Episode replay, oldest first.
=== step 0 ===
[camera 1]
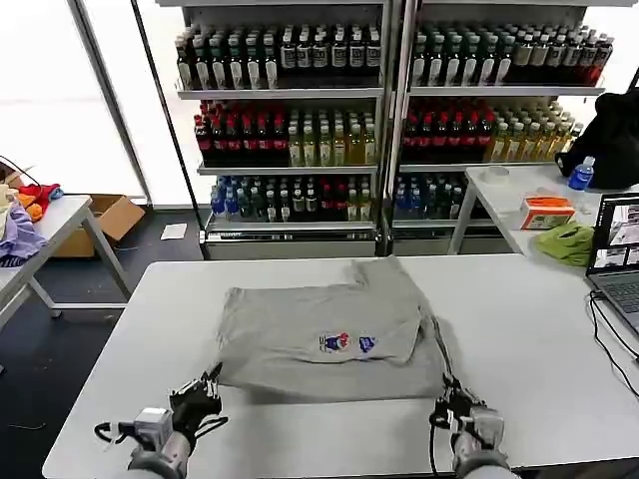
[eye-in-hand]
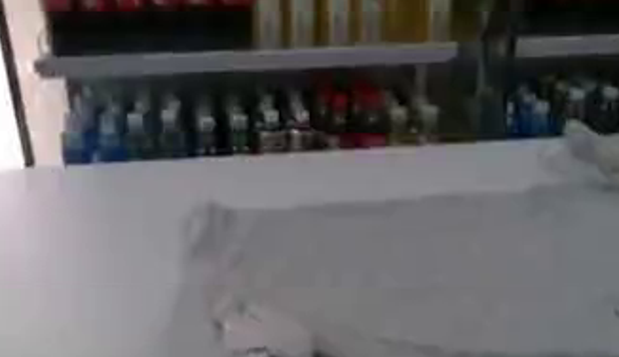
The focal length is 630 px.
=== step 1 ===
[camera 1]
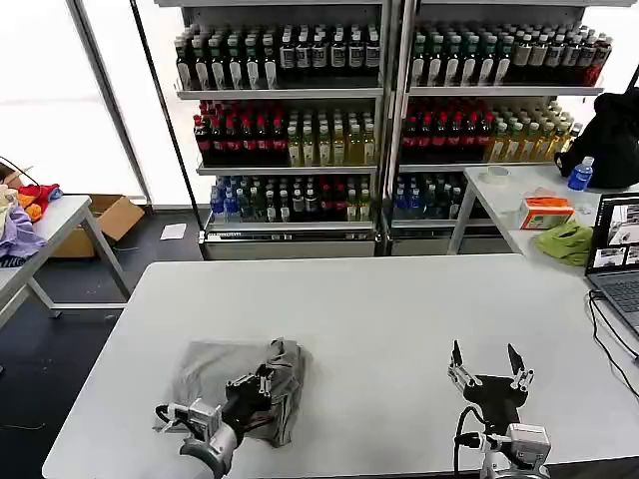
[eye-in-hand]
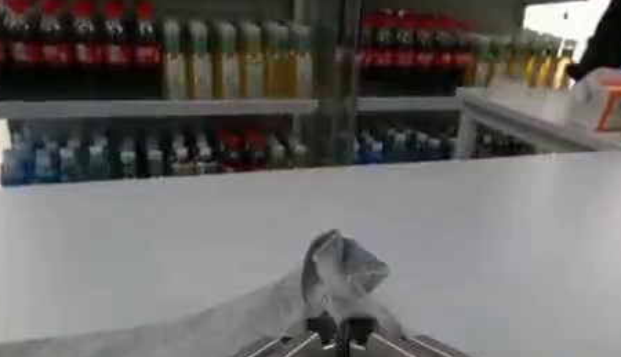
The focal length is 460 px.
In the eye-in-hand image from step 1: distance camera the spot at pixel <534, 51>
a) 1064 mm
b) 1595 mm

b

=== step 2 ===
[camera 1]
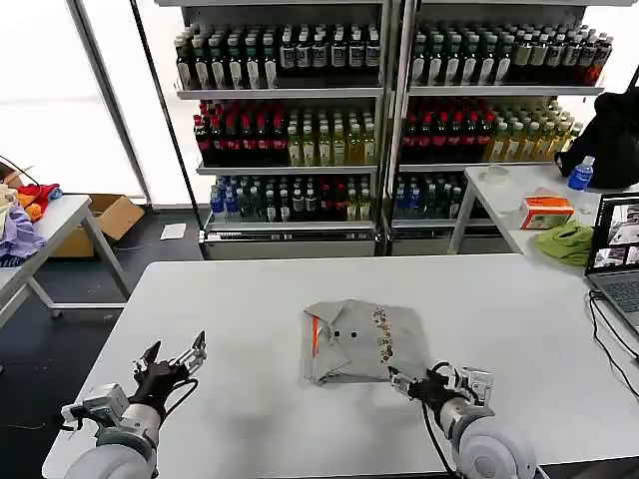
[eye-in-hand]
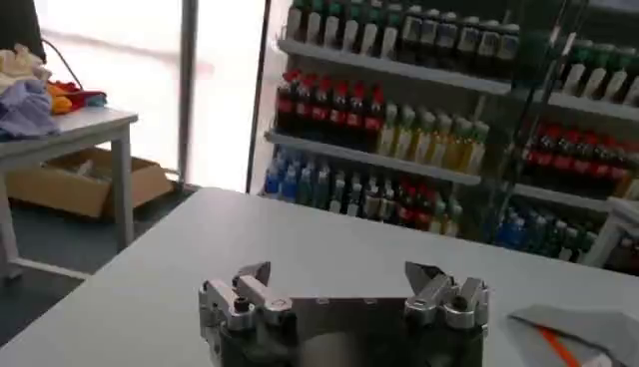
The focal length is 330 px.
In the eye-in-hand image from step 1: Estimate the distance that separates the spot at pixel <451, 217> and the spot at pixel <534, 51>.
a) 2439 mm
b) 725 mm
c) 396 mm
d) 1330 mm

d

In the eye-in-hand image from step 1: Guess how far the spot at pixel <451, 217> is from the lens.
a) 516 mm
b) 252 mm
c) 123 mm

a

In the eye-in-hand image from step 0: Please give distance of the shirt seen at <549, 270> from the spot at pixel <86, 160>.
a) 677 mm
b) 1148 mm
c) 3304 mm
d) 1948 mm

b

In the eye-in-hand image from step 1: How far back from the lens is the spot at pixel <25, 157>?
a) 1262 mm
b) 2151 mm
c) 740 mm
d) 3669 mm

a

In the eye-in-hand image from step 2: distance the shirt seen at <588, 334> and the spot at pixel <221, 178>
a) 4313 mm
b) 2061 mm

b

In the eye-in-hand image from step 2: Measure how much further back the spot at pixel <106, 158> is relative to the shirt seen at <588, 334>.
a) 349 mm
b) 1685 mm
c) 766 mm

b

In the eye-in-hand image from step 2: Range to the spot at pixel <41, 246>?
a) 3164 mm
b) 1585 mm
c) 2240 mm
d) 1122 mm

b

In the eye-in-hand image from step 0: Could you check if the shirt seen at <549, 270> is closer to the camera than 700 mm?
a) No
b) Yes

b

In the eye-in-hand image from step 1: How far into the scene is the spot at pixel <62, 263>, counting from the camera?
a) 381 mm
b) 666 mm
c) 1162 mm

a

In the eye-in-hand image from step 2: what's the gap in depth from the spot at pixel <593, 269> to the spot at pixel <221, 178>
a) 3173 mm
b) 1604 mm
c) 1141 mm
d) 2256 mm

b

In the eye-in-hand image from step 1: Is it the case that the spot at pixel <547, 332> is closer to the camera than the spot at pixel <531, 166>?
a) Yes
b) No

a

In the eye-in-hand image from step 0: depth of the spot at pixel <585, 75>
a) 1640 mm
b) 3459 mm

a

